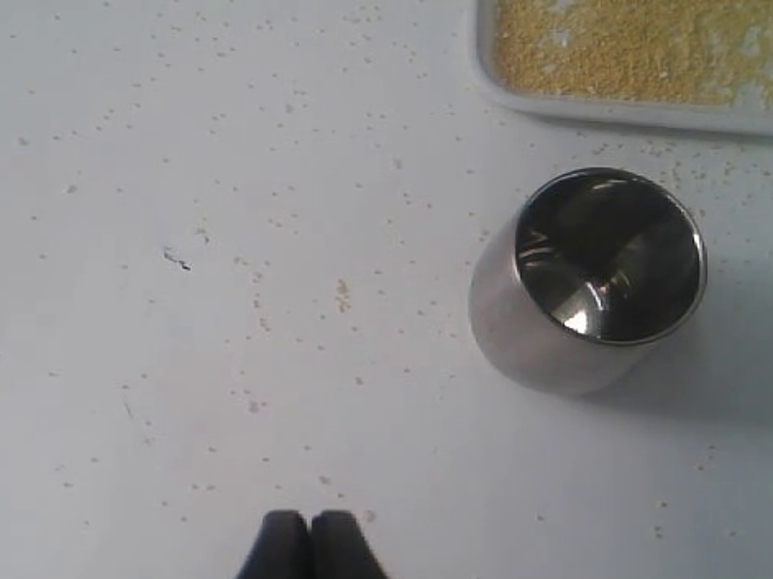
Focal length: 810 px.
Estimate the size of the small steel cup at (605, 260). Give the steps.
Actual size ≈ 8.7 cm
Edges: (498, 368), (671, 195)
Size in the image = √((671 - 498)² + (368 - 195)²) = 245 px
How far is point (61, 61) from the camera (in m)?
0.379
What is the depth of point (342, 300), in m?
0.347
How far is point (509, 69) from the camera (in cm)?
37.8
